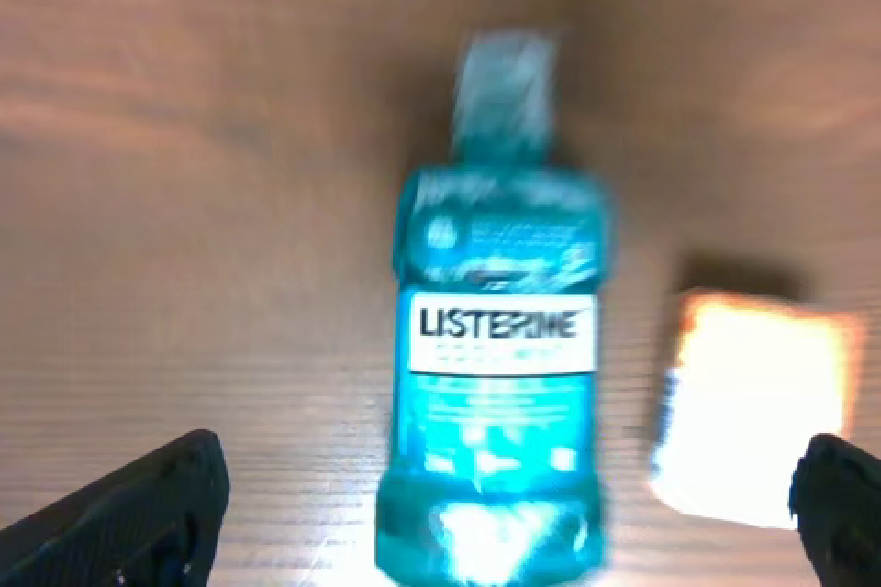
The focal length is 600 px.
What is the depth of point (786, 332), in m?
0.199
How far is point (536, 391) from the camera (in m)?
0.164
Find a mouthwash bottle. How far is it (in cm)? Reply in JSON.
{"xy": [489, 494], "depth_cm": 16.0}
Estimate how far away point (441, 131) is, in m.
0.218
